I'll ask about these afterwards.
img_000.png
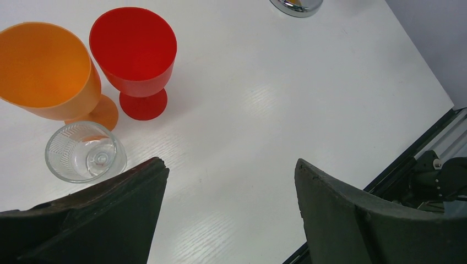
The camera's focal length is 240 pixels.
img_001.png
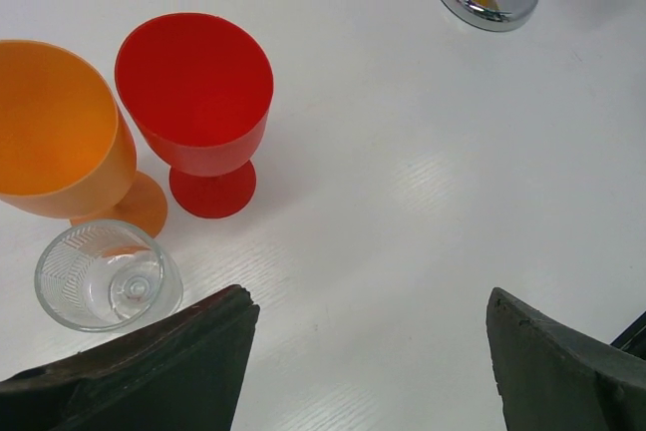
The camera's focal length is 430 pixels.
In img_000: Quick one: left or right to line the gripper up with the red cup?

left

